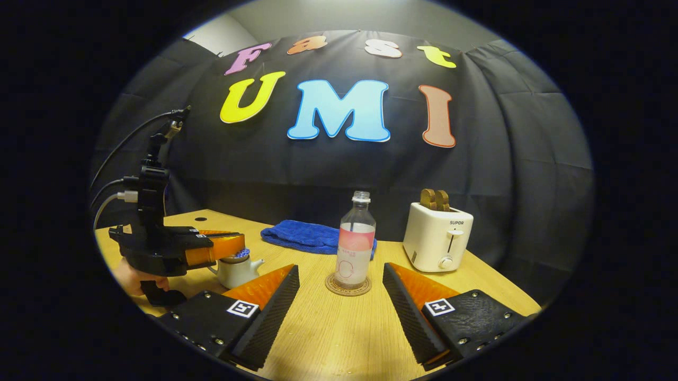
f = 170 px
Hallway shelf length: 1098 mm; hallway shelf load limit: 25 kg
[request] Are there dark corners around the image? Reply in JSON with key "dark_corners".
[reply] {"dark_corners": true}
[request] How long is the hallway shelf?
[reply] The hallway shelf is 1098 mm long.
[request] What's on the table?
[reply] Bottle, coaster, toaster, blue towel, small teapot
[request] Which is nearer in depth, the round coaster at [348, 286] or the spot at pixel [223, 201]?
[reply] It looks like the round coaster at [348, 286] is nearer.
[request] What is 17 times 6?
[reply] It's 102
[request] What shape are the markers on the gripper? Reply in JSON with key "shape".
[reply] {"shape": "square"}
